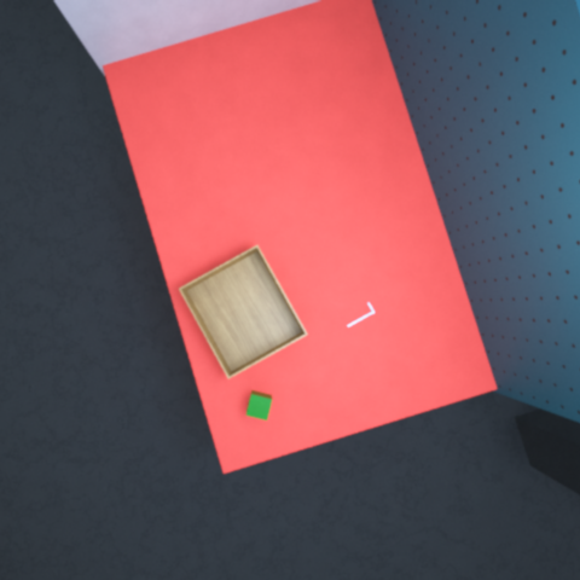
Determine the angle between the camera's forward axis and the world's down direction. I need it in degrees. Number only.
5
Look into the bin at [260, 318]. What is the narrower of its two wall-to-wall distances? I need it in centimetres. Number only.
19.9
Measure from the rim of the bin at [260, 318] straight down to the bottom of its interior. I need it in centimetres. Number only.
8.0
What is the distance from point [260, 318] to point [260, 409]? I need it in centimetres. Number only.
21.6
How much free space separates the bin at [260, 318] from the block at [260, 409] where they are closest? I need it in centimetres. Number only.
6.0
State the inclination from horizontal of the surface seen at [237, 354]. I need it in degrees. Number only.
0
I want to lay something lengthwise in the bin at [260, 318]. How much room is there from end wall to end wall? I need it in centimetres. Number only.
22.8
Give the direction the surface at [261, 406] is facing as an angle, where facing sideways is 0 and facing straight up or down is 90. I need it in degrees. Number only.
90
